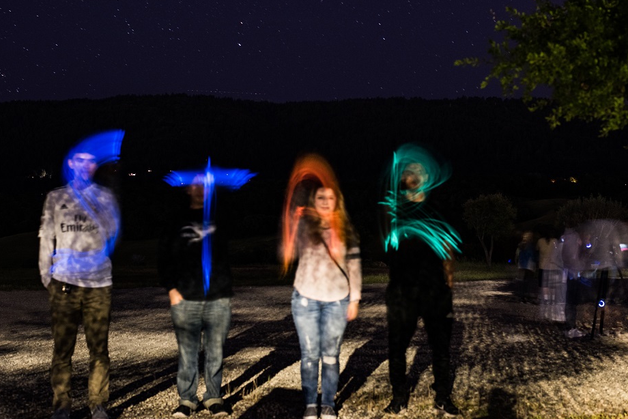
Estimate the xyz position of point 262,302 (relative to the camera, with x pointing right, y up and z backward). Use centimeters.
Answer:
(-136, -247, -1678)

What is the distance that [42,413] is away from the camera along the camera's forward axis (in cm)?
608

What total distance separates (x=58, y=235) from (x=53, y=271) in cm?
30

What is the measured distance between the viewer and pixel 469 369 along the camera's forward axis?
26.1 ft

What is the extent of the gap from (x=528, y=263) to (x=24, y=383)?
9.27m

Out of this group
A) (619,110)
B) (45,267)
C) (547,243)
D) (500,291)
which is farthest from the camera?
(500,291)

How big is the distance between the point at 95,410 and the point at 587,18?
612 cm

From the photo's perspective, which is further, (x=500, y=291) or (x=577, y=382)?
(x=500, y=291)

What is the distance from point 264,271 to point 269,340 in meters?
19.9

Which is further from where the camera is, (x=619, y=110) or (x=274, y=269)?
(x=274, y=269)

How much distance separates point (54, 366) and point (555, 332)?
826 centimetres

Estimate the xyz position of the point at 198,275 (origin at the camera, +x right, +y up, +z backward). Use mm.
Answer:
(-999, -573, -5517)

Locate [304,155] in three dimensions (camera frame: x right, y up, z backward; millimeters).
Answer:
(-86, 475, -5546)

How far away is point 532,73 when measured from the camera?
6716 millimetres

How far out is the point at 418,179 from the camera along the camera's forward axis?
570 cm

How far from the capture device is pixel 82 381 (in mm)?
7328

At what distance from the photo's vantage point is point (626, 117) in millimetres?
6718

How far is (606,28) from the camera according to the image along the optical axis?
6643 mm

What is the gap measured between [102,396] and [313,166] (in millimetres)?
2771

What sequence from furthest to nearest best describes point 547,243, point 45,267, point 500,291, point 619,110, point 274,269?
point 274,269 > point 500,291 > point 547,243 > point 619,110 > point 45,267

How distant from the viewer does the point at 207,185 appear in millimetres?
5608

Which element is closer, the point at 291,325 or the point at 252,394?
the point at 252,394

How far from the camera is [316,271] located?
5467mm
